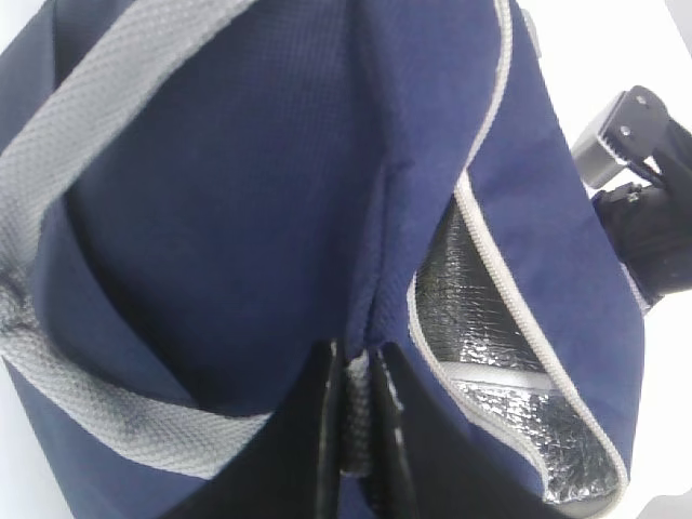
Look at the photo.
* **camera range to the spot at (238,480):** 0.068 meters
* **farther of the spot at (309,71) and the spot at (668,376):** the spot at (668,376)
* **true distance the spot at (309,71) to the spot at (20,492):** 0.200 meters
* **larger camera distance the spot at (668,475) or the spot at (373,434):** the spot at (668,475)
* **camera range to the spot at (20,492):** 0.206 meters
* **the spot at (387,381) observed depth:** 0.096 meters
